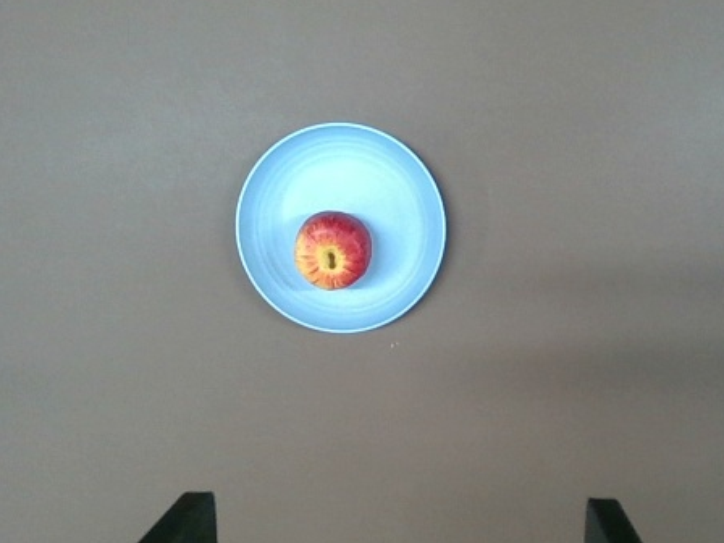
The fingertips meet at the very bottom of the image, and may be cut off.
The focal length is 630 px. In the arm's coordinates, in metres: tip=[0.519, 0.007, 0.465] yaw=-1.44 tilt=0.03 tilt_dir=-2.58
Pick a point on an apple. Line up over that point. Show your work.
Apple: pixel (333, 251)
Going straight down, the gripper lands at: (424, 304)
Error right in the image ≈ -0.079 m
Error up in the image ≈ 0.059 m
Image right, in the arm's axes = (cos(yaw), sin(yaw)) = (cos(-1.44), sin(-1.44)) = (0.130, -0.991)
Image up, in the arm's axes = (-sin(yaw), cos(yaw)) = (0.991, 0.130)
Move = error right × image right + error up × image up = -0.079 × (0.130, -0.991) + 0.059 × (0.991, 0.130) = (0.048, 0.086) m
New position = tip + move = (0.519, 0.007) + (0.048, 0.086) = (0.567, 0.093) m
Distance to move = √(0.048² + 0.086²) = 0.098 m
Already lined up (within 0.02 m)? 0.098 ≥ 0.02, so no
